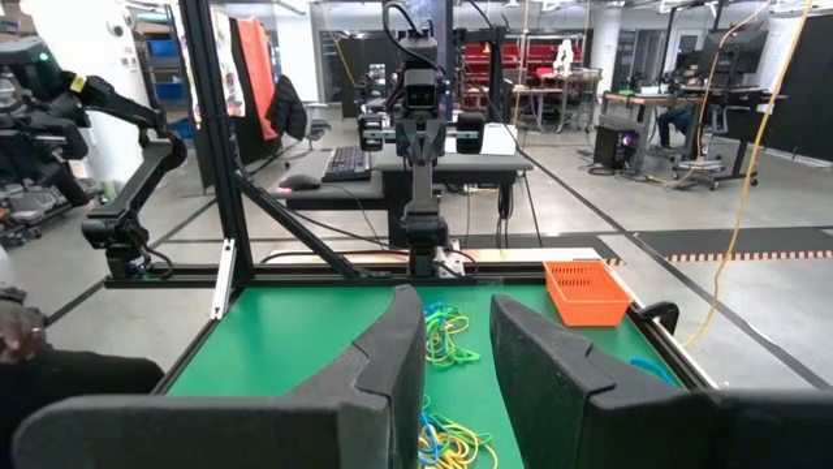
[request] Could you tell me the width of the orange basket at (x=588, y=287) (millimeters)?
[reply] 128 mm
